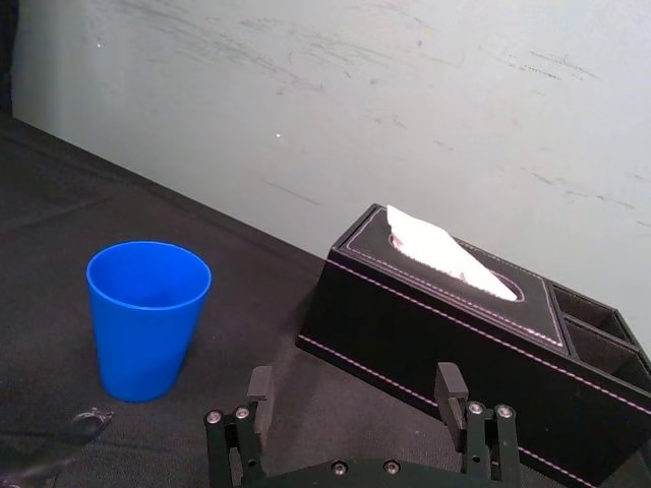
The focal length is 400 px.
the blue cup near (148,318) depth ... 19.8 centimeters
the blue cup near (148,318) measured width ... 5.5 centimeters
